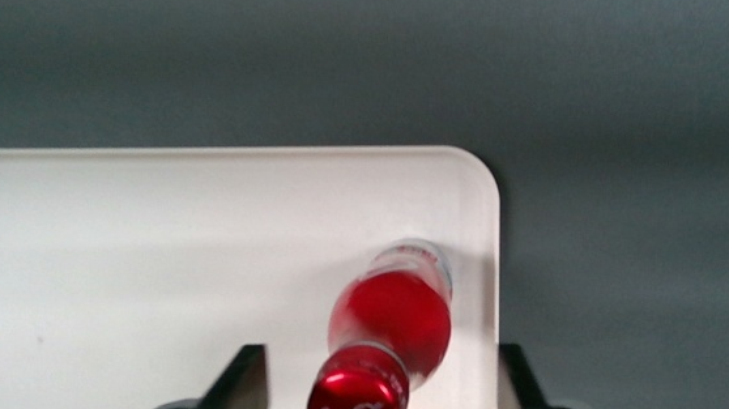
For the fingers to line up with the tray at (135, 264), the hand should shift 166 mm to the left.
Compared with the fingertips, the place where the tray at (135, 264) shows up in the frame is higher.
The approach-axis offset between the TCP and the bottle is 35 mm.
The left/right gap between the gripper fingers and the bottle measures 4 mm to the right.
